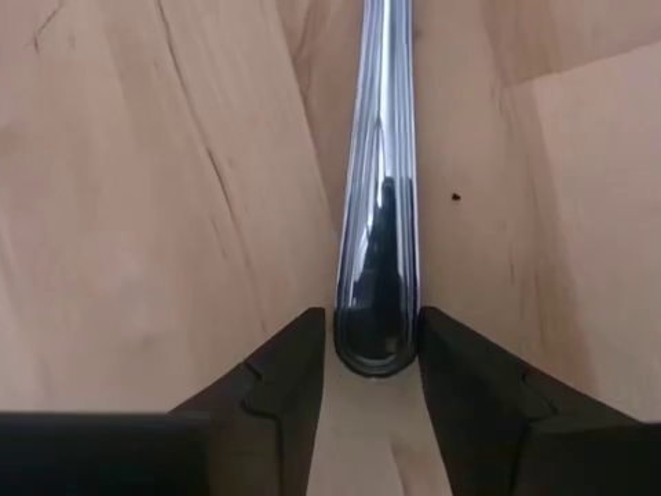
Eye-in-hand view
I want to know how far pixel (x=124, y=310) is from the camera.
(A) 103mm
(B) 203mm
A
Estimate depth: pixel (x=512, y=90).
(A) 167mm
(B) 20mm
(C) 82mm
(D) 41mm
C
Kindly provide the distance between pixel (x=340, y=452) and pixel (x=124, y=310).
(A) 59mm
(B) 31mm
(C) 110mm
A
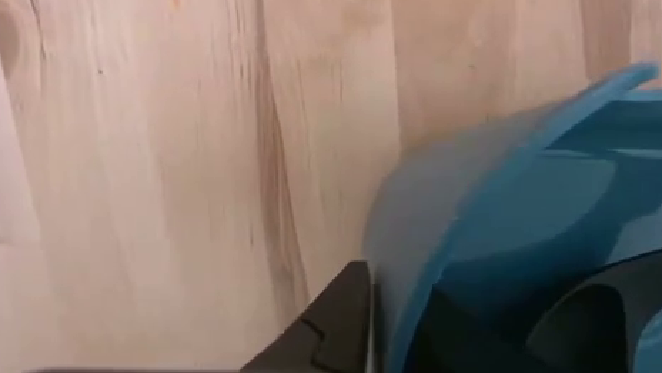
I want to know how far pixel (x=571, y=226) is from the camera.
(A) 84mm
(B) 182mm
B
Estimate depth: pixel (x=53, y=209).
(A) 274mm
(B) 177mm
B
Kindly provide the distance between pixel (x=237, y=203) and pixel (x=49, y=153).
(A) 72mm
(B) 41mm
A
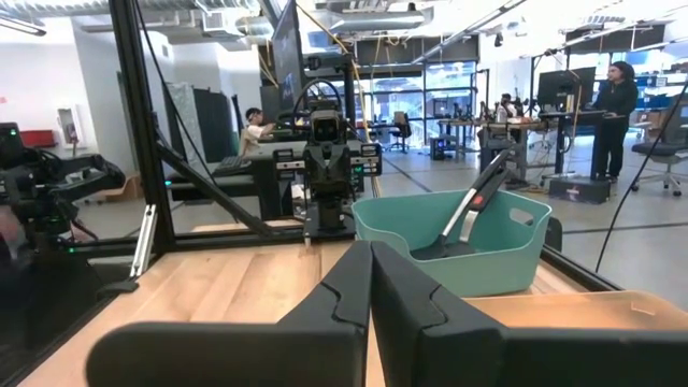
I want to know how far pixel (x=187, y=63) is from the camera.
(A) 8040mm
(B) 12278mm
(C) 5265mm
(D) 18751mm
C
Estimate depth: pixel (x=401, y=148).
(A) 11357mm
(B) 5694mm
B
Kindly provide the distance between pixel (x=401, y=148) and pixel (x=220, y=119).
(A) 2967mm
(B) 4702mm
A
